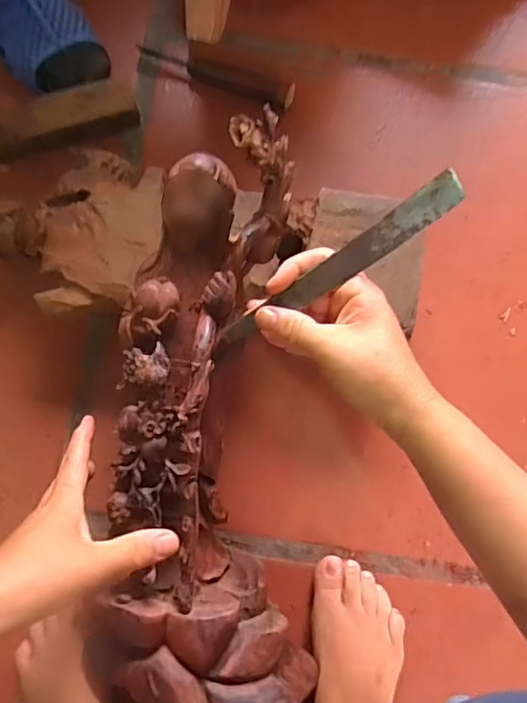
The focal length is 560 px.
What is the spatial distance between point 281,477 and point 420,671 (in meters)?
0.210

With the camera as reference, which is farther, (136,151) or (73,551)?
(136,151)

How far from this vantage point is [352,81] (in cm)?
60.2

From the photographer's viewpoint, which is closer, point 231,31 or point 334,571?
point 334,571

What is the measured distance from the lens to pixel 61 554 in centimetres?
32.6

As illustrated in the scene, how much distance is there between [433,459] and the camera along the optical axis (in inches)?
12.73

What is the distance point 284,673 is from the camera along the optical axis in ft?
1.423

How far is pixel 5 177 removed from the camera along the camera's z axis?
56.6cm

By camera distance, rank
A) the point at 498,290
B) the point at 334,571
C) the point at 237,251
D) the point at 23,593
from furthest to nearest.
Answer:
the point at 498,290 → the point at 334,571 → the point at 237,251 → the point at 23,593

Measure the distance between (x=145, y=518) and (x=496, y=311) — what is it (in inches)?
15.25

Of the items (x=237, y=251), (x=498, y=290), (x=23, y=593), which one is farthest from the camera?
(x=498, y=290)

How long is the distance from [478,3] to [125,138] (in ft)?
1.355

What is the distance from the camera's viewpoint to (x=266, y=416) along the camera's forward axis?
543 mm

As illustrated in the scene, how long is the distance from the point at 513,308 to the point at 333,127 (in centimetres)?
26.4

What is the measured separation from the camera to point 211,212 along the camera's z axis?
0.396 m

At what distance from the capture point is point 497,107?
587mm

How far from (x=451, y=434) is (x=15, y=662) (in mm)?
420

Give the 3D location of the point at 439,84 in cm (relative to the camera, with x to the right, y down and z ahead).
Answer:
(18.8, -28.6, 59.8)

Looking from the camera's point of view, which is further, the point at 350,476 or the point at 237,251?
the point at 350,476

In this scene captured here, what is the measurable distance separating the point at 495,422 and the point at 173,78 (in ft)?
1.582

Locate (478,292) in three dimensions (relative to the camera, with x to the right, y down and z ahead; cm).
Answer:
(21.6, -5.9, 56.0)

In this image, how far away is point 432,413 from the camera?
0.323m

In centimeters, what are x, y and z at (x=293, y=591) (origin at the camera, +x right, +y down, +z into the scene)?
(2.7, 21.9, 50.9)
